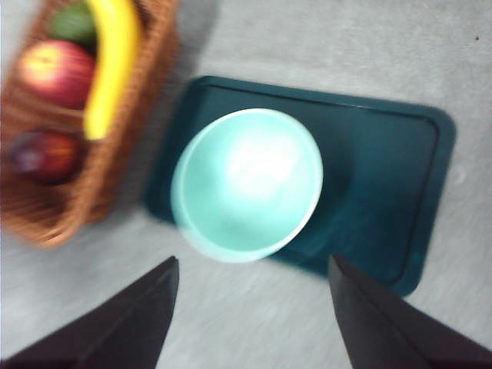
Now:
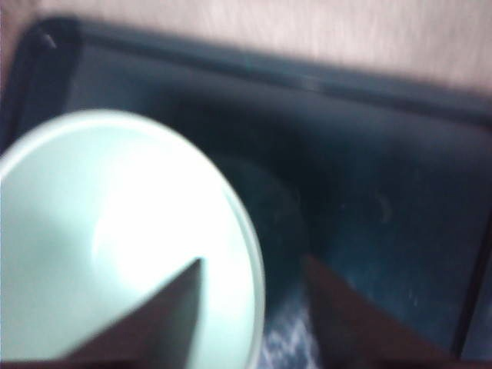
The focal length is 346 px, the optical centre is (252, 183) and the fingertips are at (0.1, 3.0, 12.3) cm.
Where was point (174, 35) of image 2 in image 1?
[270, 85]
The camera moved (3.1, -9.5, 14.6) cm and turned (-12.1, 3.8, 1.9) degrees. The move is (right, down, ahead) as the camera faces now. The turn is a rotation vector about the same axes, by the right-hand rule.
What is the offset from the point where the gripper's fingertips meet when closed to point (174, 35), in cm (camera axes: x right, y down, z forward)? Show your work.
Same point in image 1: (270, 85)
Lens distortion: small
With the camera's turn undone = (270, 85) rotated by (12.1, -3.8, -1.9) degrees = (243, 0)
Disparity in x = 243 - 174 = 69 px
Pixels from centre = 243 - 252 = -9 px
Depth = (focal length × move right - pixels from centre × move ahead) / disparity = (346 × 3.1 - (-9) × 14.6) / 69 = (1072.6 - (-131.4)) / 69 = 1204 / 69 = 17.4 cm
Right of the camera = (x - centre x) × depth / focal length = (174 - 252) × 17.4 / 346 = -3.9 cm
Down from the camera = (y - centre y) × depth / focal length = (35 - 183) × 17.4 / 346 = -7.4 cm
Offset = (right, down, depth) - fingertips = (-3.9, -7.4, 17.4) - (0.1, 3.0, 12.3) = (-4.0, -10.4, 5.1) cm
Between the fingers? no
